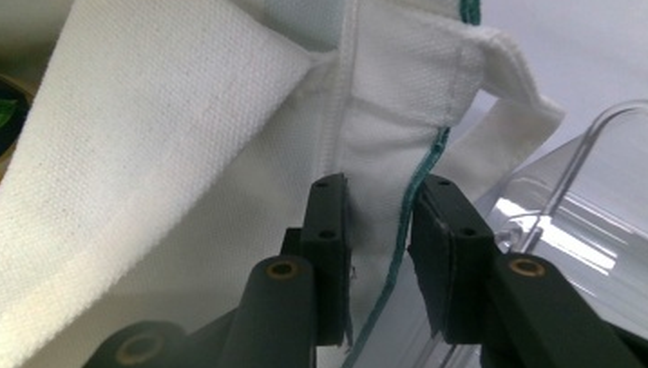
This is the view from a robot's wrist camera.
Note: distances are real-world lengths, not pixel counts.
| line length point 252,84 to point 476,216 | 0.056 meters |
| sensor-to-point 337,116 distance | 0.104 meters |
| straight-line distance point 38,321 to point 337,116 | 0.081 meters |
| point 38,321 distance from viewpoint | 0.086 meters |
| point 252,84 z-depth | 0.087 meters |
